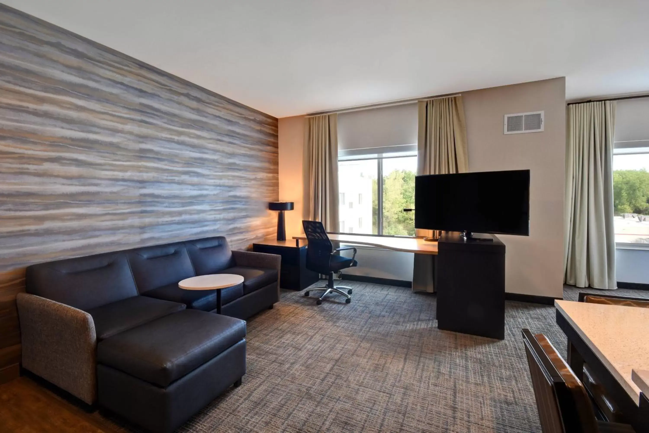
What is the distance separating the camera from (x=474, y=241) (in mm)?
2852

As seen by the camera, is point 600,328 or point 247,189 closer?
point 600,328

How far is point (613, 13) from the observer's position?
2188 mm

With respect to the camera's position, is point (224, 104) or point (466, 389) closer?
point (466, 389)

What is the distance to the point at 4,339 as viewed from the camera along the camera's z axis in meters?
2.09

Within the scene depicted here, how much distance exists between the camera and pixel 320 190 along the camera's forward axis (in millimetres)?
4715

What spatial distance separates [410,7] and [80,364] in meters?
3.30

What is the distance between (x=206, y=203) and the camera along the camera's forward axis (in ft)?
12.1

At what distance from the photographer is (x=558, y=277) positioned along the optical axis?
349 centimetres

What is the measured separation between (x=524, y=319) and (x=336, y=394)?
7.94ft

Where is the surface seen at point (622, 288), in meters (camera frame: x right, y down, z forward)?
(4.25, 1.03, 4.07)

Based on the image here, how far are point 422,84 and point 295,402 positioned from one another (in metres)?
3.59

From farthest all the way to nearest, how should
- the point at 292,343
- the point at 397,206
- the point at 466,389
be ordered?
the point at 397,206 → the point at 292,343 → the point at 466,389

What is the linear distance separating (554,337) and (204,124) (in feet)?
14.7

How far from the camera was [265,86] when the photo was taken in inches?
141

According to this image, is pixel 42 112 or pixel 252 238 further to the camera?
pixel 252 238

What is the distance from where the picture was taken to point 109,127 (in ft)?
8.64

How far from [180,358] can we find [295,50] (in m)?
2.68

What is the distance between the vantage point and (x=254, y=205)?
14.8 feet

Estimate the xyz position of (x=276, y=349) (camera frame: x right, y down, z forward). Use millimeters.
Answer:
(-429, 1189, 2561)

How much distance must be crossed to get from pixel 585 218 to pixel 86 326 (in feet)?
18.6

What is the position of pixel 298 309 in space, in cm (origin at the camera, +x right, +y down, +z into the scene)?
(-32, 113, 349)

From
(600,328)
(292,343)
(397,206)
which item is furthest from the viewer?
(397,206)
